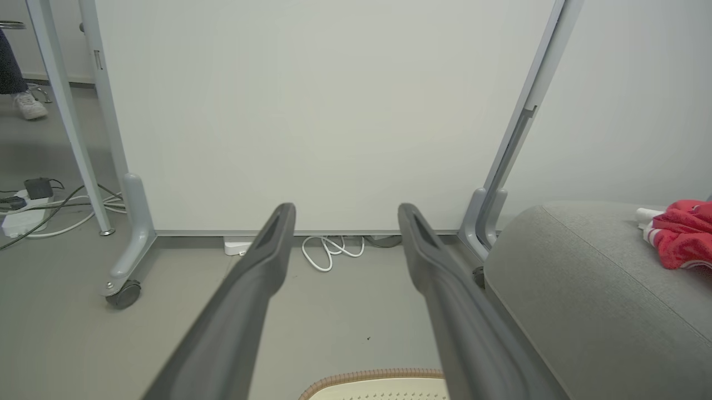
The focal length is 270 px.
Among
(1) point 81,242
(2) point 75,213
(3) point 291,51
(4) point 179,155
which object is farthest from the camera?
(2) point 75,213

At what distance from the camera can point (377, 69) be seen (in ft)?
2.010

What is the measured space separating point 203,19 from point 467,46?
0.563m

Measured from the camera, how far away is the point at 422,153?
2.424ft

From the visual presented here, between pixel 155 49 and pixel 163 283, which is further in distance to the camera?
pixel 163 283

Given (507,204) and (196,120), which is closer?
(196,120)

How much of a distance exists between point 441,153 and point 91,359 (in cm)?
89.0

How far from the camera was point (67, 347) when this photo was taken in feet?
1.598

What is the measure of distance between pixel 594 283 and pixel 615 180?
74.2cm

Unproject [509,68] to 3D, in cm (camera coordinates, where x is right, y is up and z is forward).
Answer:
(38.3, 30.9, 66.6)

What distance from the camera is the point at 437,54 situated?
0.620 meters

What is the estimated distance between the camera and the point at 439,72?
640 millimetres

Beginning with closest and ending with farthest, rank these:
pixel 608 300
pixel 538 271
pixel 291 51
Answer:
pixel 608 300
pixel 538 271
pixel 291 51

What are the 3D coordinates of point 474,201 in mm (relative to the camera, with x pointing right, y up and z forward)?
(376, -32, 857)

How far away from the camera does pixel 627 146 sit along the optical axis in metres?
0.842

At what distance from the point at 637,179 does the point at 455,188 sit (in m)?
0.705

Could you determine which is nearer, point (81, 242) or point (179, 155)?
point (179, 155)

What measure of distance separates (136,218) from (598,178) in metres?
1.392

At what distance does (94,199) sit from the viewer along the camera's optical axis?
0.727m

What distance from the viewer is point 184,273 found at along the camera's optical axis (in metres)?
0.690

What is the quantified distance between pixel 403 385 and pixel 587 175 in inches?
35.99

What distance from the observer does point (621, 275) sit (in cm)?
39.2

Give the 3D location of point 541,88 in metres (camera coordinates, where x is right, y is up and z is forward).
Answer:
(0.493, 0.275, 0.708)
